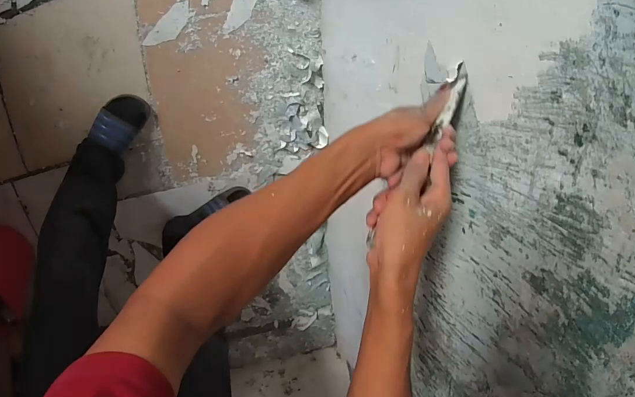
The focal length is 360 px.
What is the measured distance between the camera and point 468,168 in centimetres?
37.4

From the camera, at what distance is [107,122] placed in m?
0.69

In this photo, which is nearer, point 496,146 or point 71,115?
point 496,146

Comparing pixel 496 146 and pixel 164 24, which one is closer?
pixel 496 146

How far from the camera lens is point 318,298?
49.78 inches

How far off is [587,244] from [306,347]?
1.29 metres

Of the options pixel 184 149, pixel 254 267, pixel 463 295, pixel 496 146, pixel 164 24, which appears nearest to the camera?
pixel 254 267

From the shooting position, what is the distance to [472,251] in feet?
1.30

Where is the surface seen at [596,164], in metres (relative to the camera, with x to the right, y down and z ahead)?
(0.209, -0.025, 0.209)

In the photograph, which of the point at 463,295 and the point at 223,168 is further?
the point at 223,168

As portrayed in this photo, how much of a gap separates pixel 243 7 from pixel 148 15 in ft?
0.69

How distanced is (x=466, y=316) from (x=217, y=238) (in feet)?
1.14

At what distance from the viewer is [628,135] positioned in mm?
175

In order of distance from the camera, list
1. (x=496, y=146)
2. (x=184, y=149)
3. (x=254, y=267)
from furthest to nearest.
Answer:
(x=184, y=149)
(x=496, y=146)
(x=254, y=267)

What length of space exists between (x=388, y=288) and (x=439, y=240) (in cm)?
20.6

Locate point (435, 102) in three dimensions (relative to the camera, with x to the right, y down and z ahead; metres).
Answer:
(0.124, -0.102, 0.355)

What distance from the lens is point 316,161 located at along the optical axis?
0.31m

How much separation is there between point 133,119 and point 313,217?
0.63m

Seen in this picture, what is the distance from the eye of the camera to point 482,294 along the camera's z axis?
1.277 ft

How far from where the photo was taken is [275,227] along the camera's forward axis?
277 millimetres

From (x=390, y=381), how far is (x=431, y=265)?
242 millimetres

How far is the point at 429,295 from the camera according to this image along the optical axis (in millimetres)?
521

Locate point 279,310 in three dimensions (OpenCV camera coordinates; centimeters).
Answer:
(-13.7, 40.0, 124.0)
